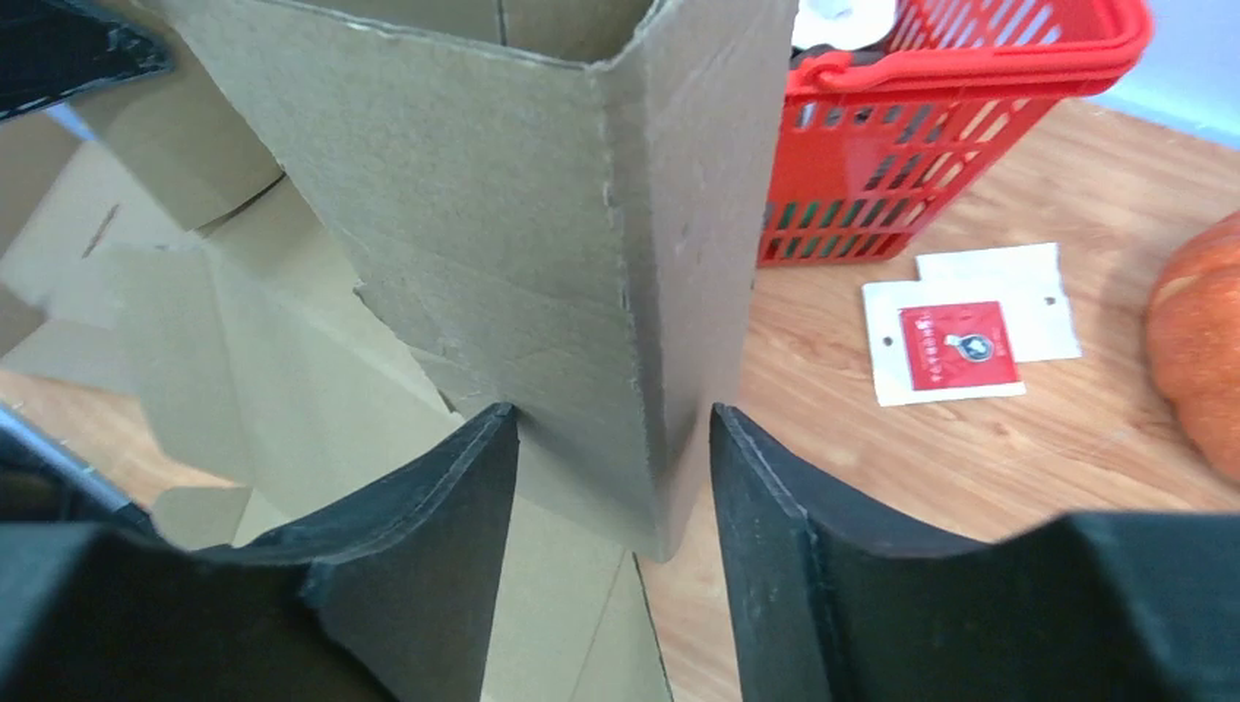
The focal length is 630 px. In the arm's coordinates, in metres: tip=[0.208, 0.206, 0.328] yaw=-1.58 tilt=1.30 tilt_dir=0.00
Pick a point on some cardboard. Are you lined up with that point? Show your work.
Cardboard: pixel (531, 183)
Where the gripper would land if lowered vertically: (588, 423)
Offset right in the picture ≈ 0.001 m
Offset up in the picture ≈ 0.008 m
Picture right, in the arm's axes = (cos(yaw), sin(yaw)) = (cos(-1.58), sin(-1.58)) = (-0.009, -1.000)
Picture up, in the arm's axes = (-sin(yaw), cos(yaw)) = (1.000, -0.009)
Move = offset right × picture right + offset up × picture up = 0.001 × (-0.009, -1.000) + 0.008 × (1.000, -0.009) = (0.008, -0.001) m
Goal = tip + move = (0.208, 0.206) + (0.008, -0.001) = (0.216, 0.205) m
Distance to move = √(0.008² + (-0.001)²) = 0.008 m
Lined up (within 0.02 m)? 0.008 < 0.02, so yes
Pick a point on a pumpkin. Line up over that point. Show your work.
Pumpkin: pixel (1195, 300)
Where the gripper would land if lowered vertically: (588, 423)
Offset right in the picture ≈ 0.357 m
Offset up in the picture ≈ 0.141 m
Picture right, in the arm's axes = (cos(yaw), sin(yaw)) = (cos(-1.58), sin(-1.58)) = (-0.009, -1.000)
Picture up, in the arm's axes = (-sin(yaw), cos(yaw)) = (1.000, -0.009)
Move = offset right × picture right + offset up × picture up = 0.357 × (-0.009, -1.000) + 0.141 × (1.000, -0.009) = (0.138, -0.358) m
Goal = tip + move = (0.208, 0.206) + (0.138, -0.358) = (0.346, -0.152) m
Distance to move = √(0.138² + (-0.358)²) = 0.384 m
Lined up before moving (within 0.02 m)? 0.384 ≥ 0.02, so no
